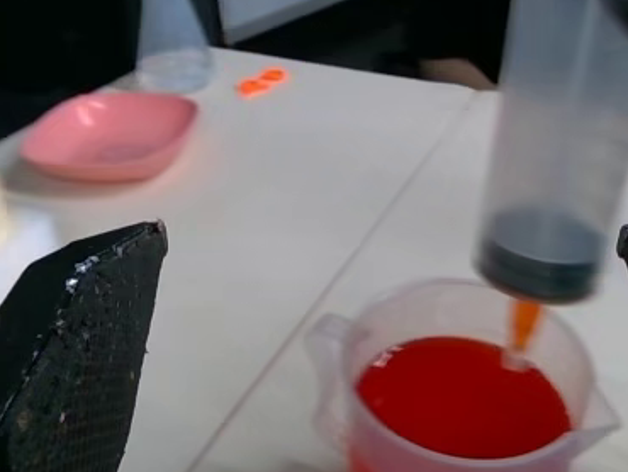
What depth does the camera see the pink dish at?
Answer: 63.5 cm
